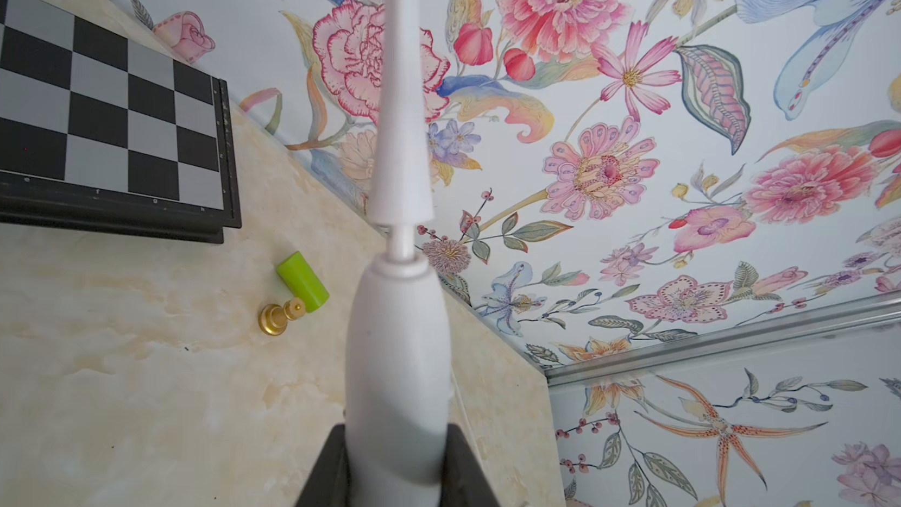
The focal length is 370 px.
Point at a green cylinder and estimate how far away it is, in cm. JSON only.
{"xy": [300, 278], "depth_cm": 37.4}
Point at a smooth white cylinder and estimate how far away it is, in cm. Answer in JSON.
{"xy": [397, 352], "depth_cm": 6.9}
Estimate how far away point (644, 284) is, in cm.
62.9
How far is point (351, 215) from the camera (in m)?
0.519
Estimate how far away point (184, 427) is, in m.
0.276
